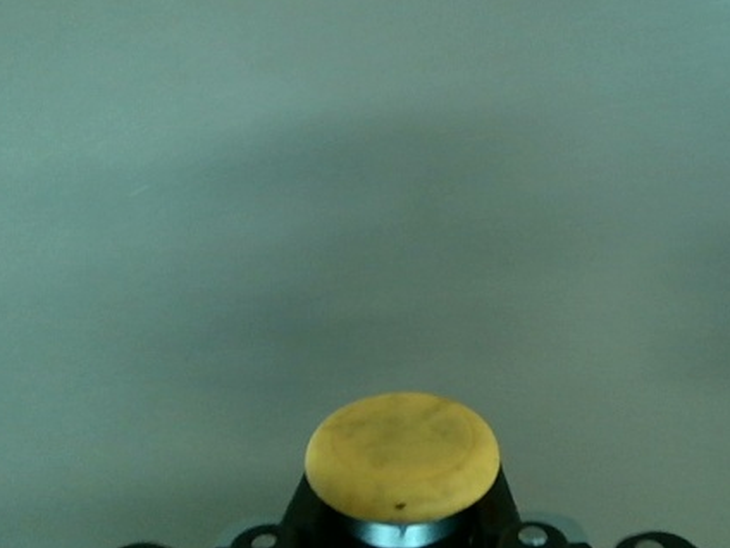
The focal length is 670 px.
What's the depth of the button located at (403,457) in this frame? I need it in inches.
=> 5.2 in.
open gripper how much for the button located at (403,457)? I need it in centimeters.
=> It measures about 4.0 cm.
